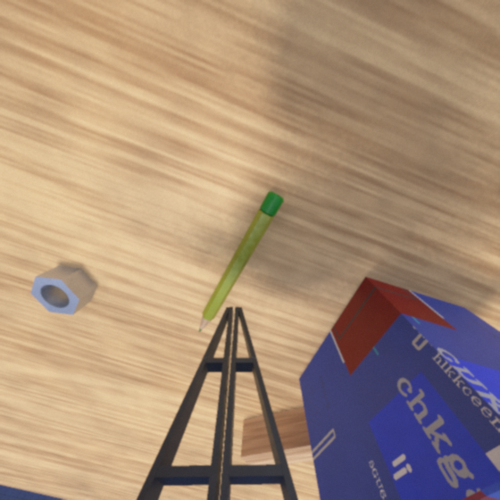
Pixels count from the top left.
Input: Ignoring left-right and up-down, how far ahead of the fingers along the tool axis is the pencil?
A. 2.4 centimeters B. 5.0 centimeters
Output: A. 2.4 centimeters
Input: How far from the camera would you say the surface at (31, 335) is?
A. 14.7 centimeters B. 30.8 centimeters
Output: A. 14.7 centimeters
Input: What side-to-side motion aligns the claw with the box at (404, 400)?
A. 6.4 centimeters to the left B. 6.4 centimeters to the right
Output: B. 6.4 centimeters to the right
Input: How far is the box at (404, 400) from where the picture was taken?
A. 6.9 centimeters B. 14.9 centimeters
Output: A. 6.9 centimeters
